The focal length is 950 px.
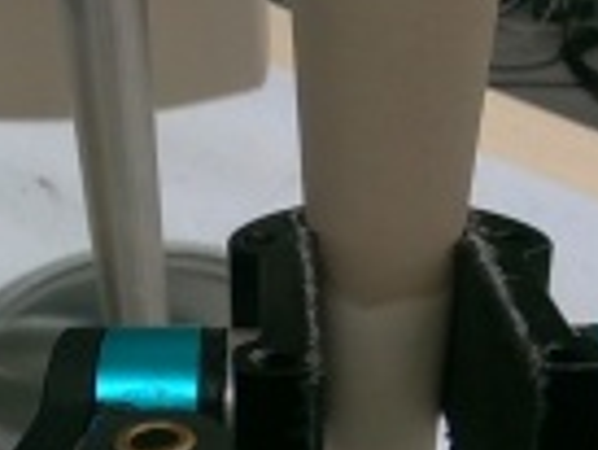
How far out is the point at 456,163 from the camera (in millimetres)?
87

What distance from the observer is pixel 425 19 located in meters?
0.08

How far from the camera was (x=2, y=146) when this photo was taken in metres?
0.40

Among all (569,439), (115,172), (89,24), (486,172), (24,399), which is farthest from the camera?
(486,172)

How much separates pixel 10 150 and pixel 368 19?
338 millimetres

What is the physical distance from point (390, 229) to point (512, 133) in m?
0.36

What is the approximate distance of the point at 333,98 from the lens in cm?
8.4

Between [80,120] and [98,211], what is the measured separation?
0.03 metres

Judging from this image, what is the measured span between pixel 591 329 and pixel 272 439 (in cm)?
3.0

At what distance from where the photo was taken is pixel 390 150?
85 mm

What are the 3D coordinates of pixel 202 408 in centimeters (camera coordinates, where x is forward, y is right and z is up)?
(7.7, -0.8, -1.5)

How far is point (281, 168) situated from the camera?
391 mm

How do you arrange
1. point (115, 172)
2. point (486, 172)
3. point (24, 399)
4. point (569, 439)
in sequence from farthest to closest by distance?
1. point (486, 172)
2. point (24, 399)
3. point (115, 172)
4. point (569, 439)

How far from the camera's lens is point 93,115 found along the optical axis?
21.6 centimetres

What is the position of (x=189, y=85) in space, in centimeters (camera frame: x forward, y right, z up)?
(27.7, -3.2, 4.0)

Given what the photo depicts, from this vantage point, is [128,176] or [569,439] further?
[128,176]

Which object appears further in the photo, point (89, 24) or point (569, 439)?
point (89, 24)

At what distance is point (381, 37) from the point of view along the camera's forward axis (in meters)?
0.08

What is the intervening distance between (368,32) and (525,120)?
1.256 feet

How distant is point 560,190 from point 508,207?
26 mm

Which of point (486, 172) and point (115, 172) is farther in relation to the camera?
point (486, 172)

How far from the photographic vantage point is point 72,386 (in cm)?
8.1

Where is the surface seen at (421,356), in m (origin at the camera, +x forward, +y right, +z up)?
(0.098, 0.013, -0.014)
